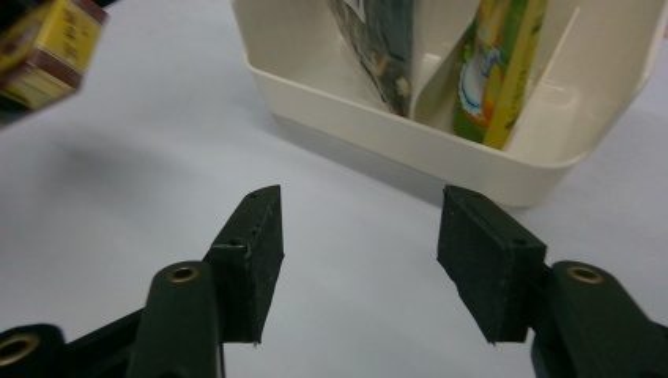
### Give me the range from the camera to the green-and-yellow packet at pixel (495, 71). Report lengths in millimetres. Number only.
163

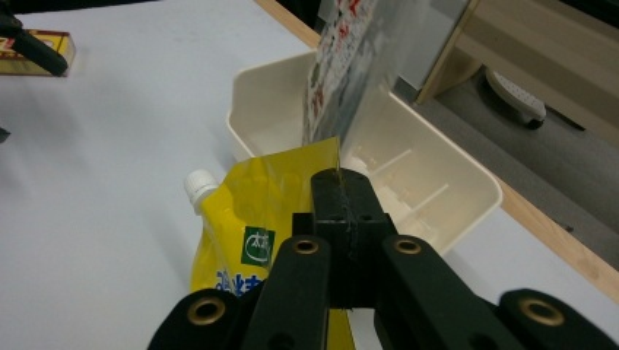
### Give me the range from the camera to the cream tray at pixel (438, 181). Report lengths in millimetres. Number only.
303

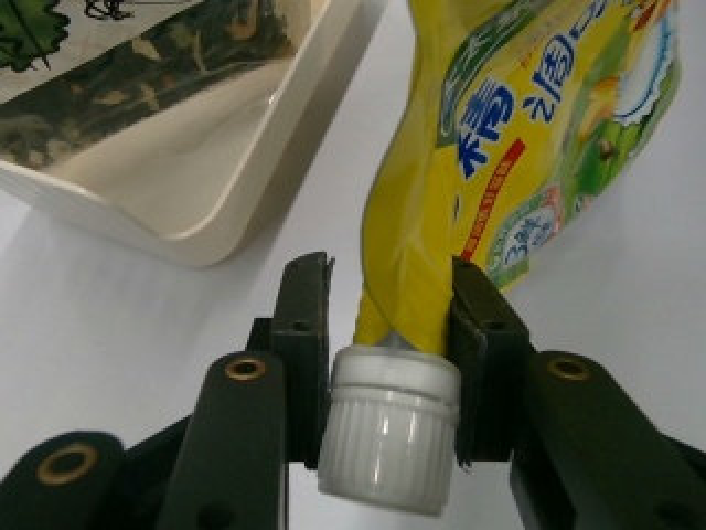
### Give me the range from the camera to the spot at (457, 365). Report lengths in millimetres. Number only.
84

